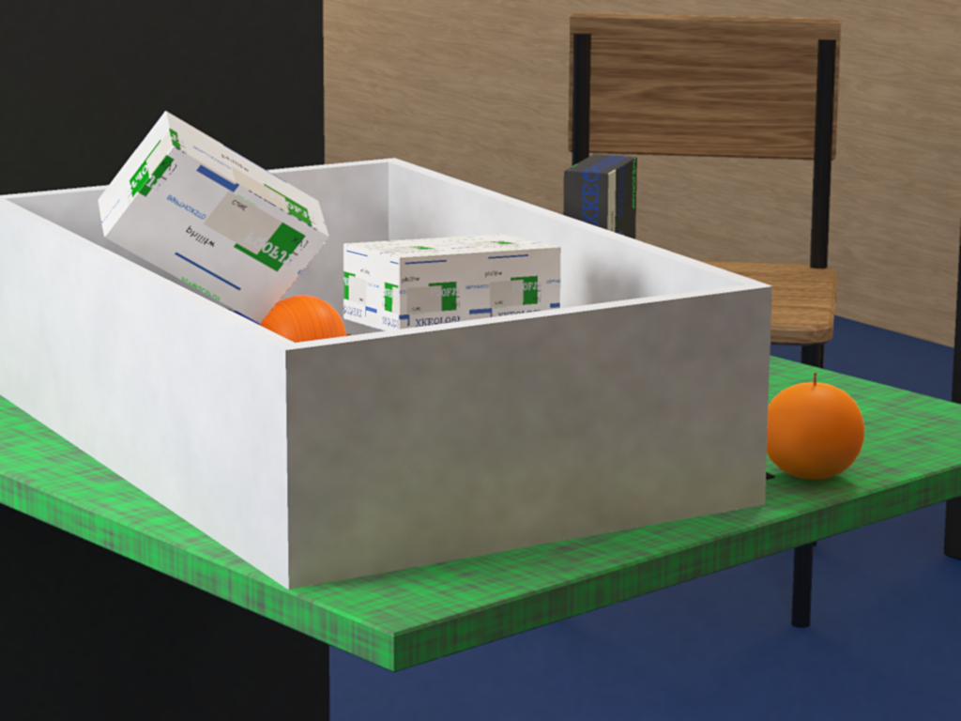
The distance between the lens and the spot at (x=235, y=243) is 228 centimeters.
The image puts the box seen at (x=212, y=218) at a depth of 227 centimeters.
The image puts the spot at (x=343, y=645) at a depth of 180 centimeters.
The box seen at (x=212, y=218) and the spot at (x=235, y=243) sit about 3 centimeters from each other.
The spot at (x=352, y=462) lies at roughly 184 centimeters from the camera.
Of the spot at (x=694, y=421) and the spot at (x=309, y=76), the one with the larger depth is the spot at (x=309, y=76).
In this image, the depth of the spot at (x=478, y=269) is roughly 205 centimeters.
The spot at (x=949, y=713) lies at roughly 365 centimeters from the camera.
